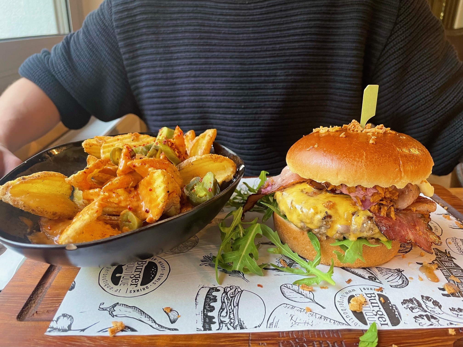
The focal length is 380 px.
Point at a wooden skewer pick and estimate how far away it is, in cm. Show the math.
Position in the image: (369, 103)
Opposite edges: (363, 127), (373, 84)
Apparent size = √((373 − 363)² + (127 − 84)²) = 44 px
Physical size ≈ 3.7 cm
Distance from the camera = focal length × physical size ÷ apparent size = 380 × 3.7 ÷ 44 = 32.0 cm
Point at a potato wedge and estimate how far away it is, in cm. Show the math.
Position in the image: (87, 225)
Opposite edges: (58, 243), (105, 205)
Apparent size = √((105 − 58)² + (243 − 205)²) = 60 px
Physical size ≈ 3.9 cm
Distance from the camera = focal length × physical size ÷ apparent size = 380 × 3.9 ÷ 60 = 24.7 cm
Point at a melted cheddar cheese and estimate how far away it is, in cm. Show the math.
Position in the image: (324, 206)
Opposite edges: (274, 195), (386, 239)
Apparent size = √((386 − 274)² + (239 − 195)²) = 120 px
Physical size ≈ 9.6 cm
Distance from the camera = focal length × physical size ÷ apparent size = 380 × 9.6 ÷ 120 = 30.4 cm
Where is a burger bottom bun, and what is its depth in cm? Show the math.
Position in the image: (327, 249)
Opposite edges: (278, 235), (389, 260)
Apparent size = √((389 − 278)² + (260 − 235)²) = 114 px
Physical size ≈ 9.3 cm
Distance from the camera = focal length × physical size ÷ apparent size = 380 × 9.3 ÷ 114 = 31.0 cm
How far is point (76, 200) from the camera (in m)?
0.289
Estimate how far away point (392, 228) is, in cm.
29.5
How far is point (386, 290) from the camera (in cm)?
27.9
